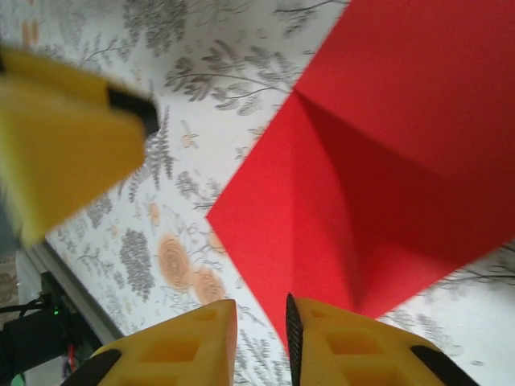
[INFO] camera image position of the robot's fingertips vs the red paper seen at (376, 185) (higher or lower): Lower.
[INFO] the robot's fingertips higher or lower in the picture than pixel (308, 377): Higher.
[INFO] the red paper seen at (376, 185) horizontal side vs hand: Right.
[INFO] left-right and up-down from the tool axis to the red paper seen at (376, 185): 2in right and 1in up.
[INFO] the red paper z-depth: 5in.
